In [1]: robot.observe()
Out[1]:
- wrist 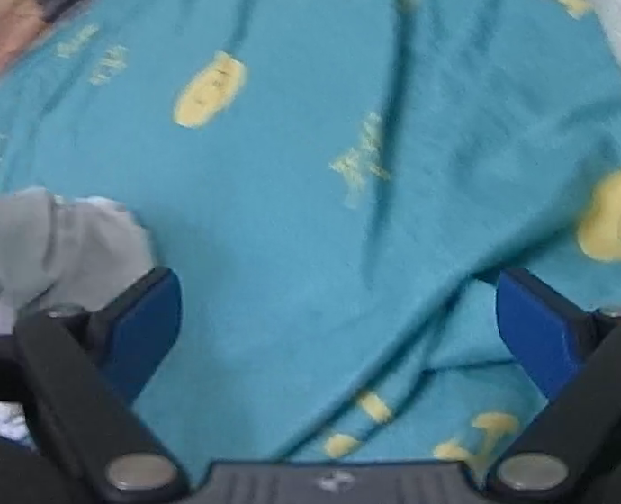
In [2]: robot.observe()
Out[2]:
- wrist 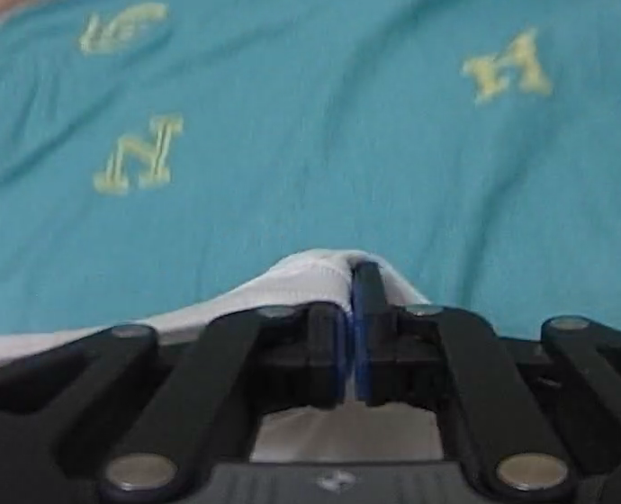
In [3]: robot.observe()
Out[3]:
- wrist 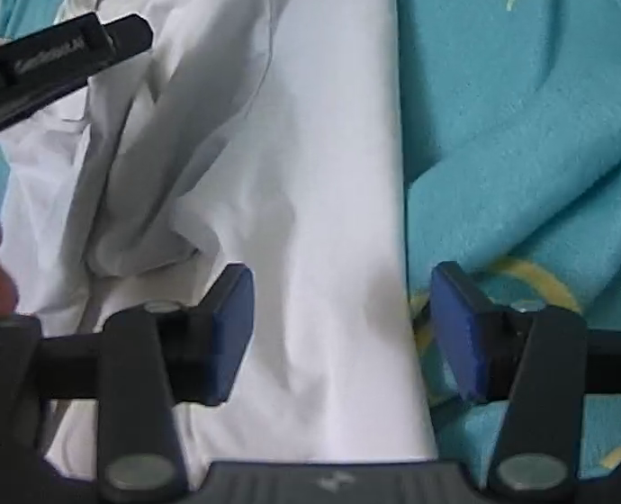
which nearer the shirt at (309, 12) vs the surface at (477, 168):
The surface at (477, 168)
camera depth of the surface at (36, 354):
0.085 meters
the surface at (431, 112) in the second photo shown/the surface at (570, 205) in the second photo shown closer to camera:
The surface at (570, 205) in the second photo shown
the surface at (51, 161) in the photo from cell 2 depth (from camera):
0.347 meters
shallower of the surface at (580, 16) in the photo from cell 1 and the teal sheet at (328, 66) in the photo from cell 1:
The surface at (580, 16) in the photo from cell 1
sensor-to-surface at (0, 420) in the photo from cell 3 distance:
0.067 meters
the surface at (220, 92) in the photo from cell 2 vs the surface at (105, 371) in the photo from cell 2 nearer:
The surface at (105, 371) in the photo from cell 2
